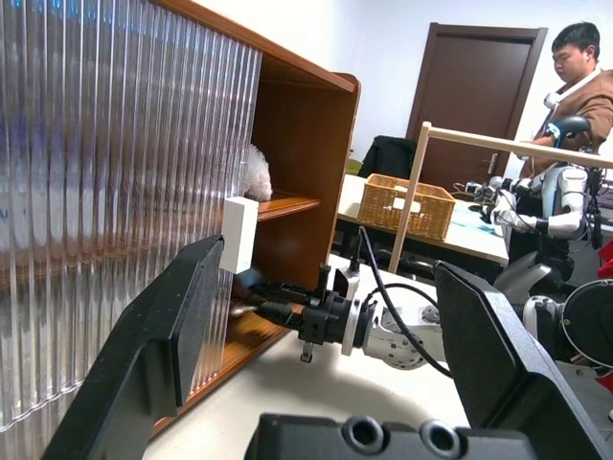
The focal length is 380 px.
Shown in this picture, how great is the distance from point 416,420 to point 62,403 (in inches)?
12.46

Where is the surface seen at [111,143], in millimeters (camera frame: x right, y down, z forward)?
(-107, -48, 206)

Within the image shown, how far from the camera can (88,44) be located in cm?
18.2

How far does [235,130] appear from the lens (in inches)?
11.88

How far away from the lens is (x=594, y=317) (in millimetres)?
319

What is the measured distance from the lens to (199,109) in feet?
0.86

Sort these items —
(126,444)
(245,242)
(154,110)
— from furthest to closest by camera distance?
(245,242), (154,110), (126,444)

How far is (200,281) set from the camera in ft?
0.28

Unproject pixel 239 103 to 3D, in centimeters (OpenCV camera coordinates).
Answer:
(-5.2, -10.1, 29.8)

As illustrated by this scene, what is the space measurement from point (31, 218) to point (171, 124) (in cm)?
9.8

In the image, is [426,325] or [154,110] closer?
[154,110]

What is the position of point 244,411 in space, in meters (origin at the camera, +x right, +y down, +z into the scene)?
(-0.058, 0.172, 0.358)

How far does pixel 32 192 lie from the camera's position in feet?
0.59

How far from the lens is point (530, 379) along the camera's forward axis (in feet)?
0.23

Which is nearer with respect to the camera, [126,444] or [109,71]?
[126,444]

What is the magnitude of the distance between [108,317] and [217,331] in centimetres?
12.8

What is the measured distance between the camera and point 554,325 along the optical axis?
0.34 meters

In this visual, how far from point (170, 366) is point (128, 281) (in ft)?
0.63

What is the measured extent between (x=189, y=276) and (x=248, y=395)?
0.34m

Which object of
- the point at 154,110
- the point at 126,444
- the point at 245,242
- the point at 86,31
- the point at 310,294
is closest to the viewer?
the point at 126,444

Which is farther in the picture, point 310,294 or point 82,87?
point 310,294

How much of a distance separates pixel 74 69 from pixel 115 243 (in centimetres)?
9.7

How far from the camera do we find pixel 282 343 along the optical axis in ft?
1.56
